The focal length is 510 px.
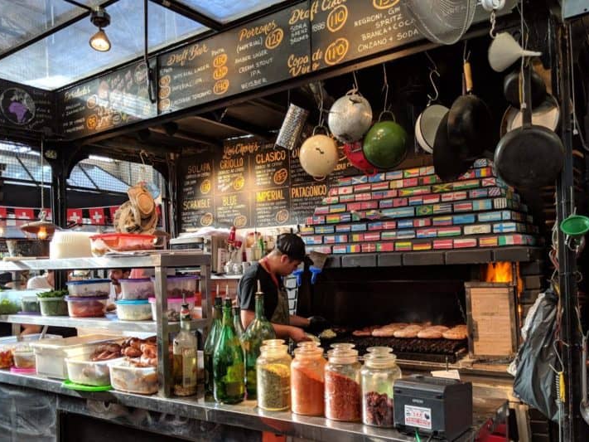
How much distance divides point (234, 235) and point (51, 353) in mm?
2661

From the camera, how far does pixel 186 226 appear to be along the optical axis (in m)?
5.89

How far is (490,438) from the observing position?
2061 millimetres

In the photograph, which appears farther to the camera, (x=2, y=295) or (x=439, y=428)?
(x=2, y=295)

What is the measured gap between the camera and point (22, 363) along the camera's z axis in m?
2.90

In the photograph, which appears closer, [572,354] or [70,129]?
[572,354]

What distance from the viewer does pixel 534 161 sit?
2112mm

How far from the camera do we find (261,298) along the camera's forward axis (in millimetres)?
2142

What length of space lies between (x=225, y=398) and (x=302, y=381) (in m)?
0.39

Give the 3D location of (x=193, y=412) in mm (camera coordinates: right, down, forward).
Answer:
(-417, 789, 2084)

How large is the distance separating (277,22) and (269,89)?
1.50 feet

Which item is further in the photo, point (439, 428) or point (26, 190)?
point (26, 190)

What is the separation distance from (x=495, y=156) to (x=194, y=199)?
4.19m

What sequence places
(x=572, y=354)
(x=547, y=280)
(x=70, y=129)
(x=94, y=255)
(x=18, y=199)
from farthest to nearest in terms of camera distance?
(x=18, y=199) > (x=70, y=129) > (x=547, y=280) > (x=94, y=255) > (x=572, y=354)

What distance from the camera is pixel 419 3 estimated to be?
2377 millimetres

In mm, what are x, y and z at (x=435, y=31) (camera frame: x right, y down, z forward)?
(660, -885, 2370)

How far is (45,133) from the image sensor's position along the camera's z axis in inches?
189

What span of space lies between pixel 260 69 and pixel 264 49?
139 mm

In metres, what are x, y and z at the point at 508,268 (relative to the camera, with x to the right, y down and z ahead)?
(1.48, 0.33, 3.49)

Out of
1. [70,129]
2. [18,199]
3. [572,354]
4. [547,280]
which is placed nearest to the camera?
[572,354]

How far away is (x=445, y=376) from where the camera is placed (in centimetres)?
206

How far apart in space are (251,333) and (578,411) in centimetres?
140

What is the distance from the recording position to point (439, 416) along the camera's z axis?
5.22 ft
